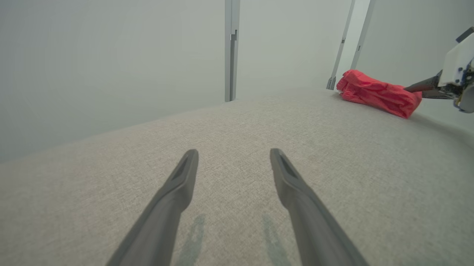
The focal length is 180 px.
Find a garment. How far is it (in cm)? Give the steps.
Pixel: (377, 92)
Edges: (339, 81), (416, 107)
Size in the image = sqrt((416 - 339)^2 + (107 - 81)^2) = 81 px
Actual size ≈ 14.9 cm
Distance = focal length * actual size / size in the image = 180 * 14.9 / 81 = 33.1 cm
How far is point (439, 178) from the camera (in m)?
0.179
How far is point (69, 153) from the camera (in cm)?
20.3
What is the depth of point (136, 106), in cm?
53.6
